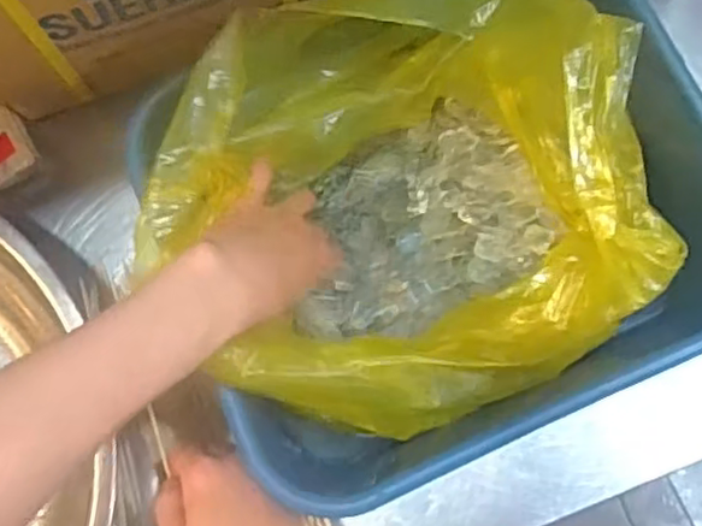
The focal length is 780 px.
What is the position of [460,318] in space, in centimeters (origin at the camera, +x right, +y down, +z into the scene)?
(7.2, 3.6, 52.6)

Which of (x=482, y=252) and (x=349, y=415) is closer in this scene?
(x=349, y=415)

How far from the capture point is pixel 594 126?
43.4 centimetres

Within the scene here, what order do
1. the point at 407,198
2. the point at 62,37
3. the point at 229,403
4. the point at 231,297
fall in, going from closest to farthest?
the point at 231,297 → the point at 229,403 → the point at 62,37 → the point at 407,198

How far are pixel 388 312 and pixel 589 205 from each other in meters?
0.20

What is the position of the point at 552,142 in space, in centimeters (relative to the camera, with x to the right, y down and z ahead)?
(11.8, -7.1, 46.2)

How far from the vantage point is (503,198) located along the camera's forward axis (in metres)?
0.58

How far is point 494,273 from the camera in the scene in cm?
57.3

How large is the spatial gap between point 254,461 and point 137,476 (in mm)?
169

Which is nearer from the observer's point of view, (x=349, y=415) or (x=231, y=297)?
(x=231, y=297)

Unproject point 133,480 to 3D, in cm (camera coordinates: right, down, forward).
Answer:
(-16.7, 16.6, 60.5)

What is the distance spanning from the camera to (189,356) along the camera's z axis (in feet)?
1.32

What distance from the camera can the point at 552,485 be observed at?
2.001ft

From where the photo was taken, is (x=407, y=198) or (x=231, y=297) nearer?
(x=231, y=297)

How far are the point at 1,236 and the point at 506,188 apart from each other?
0.36 meters

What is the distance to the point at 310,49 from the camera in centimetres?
55.5

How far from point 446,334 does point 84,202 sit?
33.5 centimetres

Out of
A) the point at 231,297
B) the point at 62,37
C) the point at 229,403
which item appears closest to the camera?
the point at 231,297

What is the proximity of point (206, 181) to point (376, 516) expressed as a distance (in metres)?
0.28

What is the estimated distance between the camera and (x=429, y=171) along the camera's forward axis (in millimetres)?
604

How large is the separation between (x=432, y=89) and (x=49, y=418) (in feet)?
1.15

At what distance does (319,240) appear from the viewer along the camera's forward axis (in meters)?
0.53

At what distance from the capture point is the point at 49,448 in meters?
0.34
